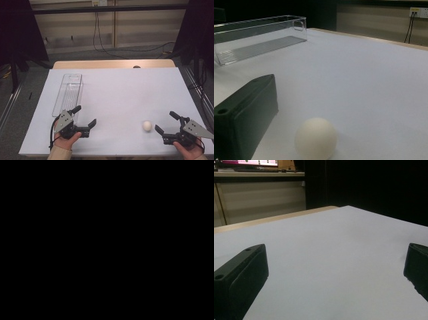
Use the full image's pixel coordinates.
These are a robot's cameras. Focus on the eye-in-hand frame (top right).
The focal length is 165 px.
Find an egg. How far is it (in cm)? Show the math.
Position in the image: (315, 137)
Edges: (295, 138), (336, 138)
Size in pixels = 336 - 295 = 41 px
True size ≈ 3.8 cm
Depth = focal length × true size / size in pixels = 165 × 3.8 / 41 = 15.3 cm
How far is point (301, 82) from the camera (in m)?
0.294
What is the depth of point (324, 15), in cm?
124.5
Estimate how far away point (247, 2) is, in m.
0.839
